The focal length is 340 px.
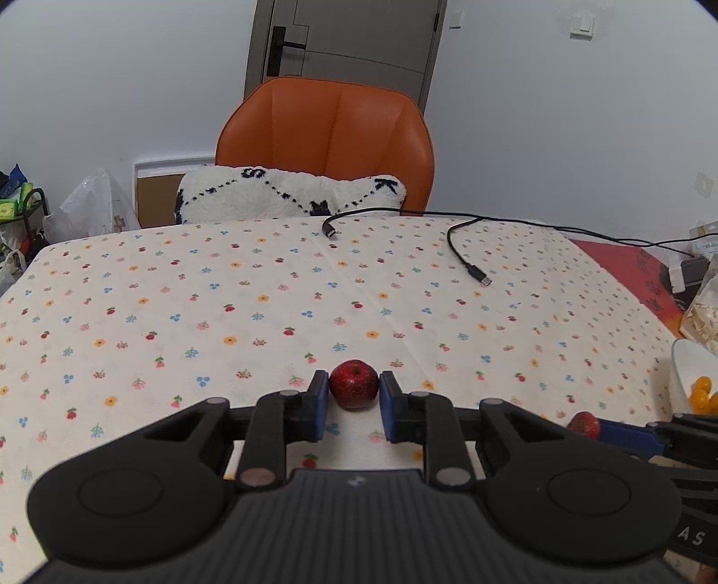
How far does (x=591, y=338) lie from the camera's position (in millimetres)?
254

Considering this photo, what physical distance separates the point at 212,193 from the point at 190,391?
0.537 meters

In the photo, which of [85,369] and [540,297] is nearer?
[85,369]

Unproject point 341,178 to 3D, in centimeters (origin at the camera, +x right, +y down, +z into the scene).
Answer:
(-3.5, -28.1, 73.9)

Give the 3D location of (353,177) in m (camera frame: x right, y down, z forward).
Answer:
(-0.008, -0.280, 0.731)

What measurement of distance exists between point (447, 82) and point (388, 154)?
1.006 m

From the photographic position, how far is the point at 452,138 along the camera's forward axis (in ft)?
4.446

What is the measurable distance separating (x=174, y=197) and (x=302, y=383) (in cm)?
140.1

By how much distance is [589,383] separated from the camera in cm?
20.5

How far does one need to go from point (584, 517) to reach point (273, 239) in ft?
0.990

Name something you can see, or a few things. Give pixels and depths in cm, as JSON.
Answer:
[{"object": "red cloth", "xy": [628, 269], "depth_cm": 45.5}, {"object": "small red fruit", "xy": [353, 388], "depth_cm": 15.4}, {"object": "orange chair", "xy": [328, 139], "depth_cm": 71.4}, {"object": "white cushion", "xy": [287, 197], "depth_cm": 63.1}, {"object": "flowered tablecloth", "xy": [269, 305], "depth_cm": 22.2}]

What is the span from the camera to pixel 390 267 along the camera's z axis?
0.290 m

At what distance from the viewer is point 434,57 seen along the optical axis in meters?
1.321

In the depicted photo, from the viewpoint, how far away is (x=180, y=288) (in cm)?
22.0

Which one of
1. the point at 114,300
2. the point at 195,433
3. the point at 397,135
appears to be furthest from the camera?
the point at 397,135

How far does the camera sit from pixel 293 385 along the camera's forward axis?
0.569 feet

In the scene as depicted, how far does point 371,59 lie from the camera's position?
4.135ft

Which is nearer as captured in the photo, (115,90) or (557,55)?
(557,55)
